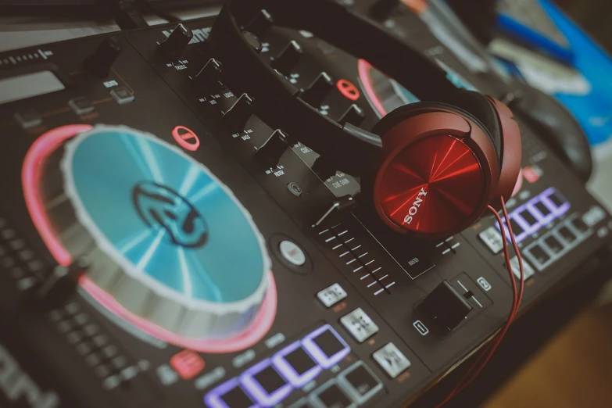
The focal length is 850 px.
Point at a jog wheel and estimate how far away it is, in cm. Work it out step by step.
Position in the image: (158, 238)
Edges: (43, 135), (261, 334)
Apparent size = sqrt((261 - 43)^2 + (334 - 135)^2) = 295 px
True size ≈ 14.1 cm
Distance from the camera = focal length * true size / apparent size = 850 * 14.1 / 295 = 40.6 cm
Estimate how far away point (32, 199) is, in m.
0.389
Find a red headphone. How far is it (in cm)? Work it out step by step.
Position in the image: (445, 164)
Edges: (377, 211), (512, 116)
Apparent size = sqrt((512 - 377)^2 + (211 - 116)^2) = 165 px
True size ≈ 9.6 cm
Distance from the camera = focal length * true size / apparent size = 850 * 9.6 / 165 = 49.5 cm
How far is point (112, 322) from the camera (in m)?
0.382
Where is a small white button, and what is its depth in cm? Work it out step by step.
Position in the image: (391, 360)
Edges: (378, 350), (405, 370)
Apparent size = sqrt((405 - 378)^2 + (370 - 350)^2) = 34 px
True size ≈ 1.7 cm
Distance from the camera = focal length * true size / apparent size = 850 * 1.7 / 34 = 42.5 cm
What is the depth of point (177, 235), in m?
0.414
